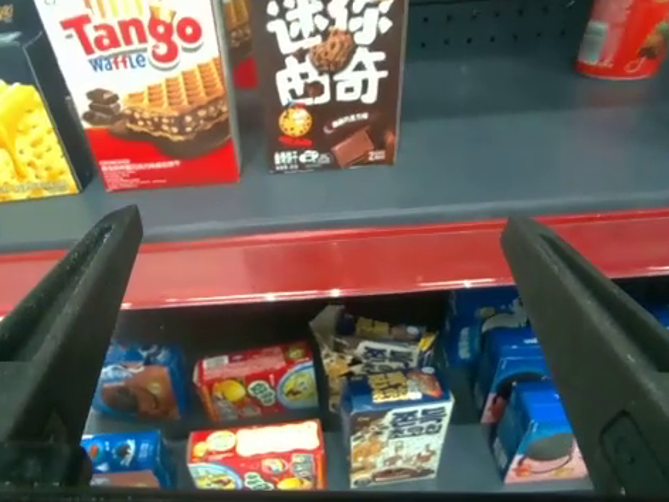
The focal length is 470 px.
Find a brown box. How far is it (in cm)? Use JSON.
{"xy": [328, 38], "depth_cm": 27.5}
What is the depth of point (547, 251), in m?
0.11
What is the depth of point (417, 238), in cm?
27.6
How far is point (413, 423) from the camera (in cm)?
48.7
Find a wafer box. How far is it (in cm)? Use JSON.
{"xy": [138, 40], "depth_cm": 26.3}
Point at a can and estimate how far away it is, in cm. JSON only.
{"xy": [635, 17], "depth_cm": 38.6}
